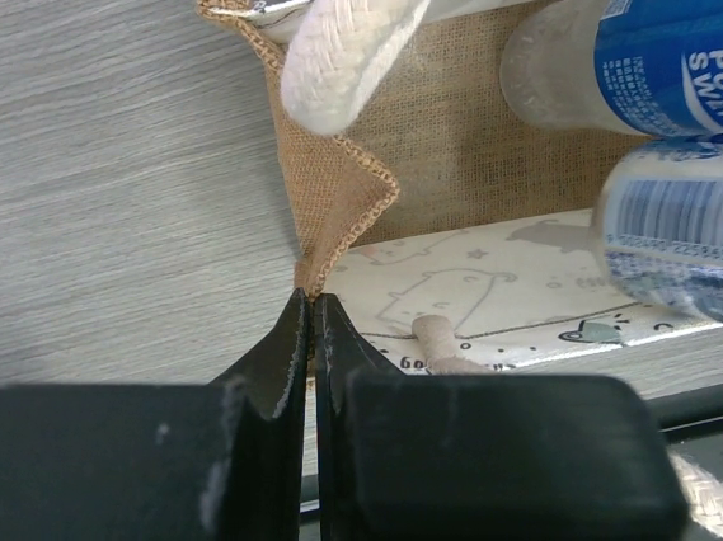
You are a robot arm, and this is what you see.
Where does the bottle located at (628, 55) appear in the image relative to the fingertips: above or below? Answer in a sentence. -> The bottle located at (628, 55) appears above the fingertips in the image.
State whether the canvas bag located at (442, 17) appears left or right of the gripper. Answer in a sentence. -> It's right for the canvas bag.
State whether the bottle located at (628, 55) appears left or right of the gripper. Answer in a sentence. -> It's right for the bottle located at (628, 55).
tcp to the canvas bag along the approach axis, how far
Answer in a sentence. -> I'd say 16.7cm.
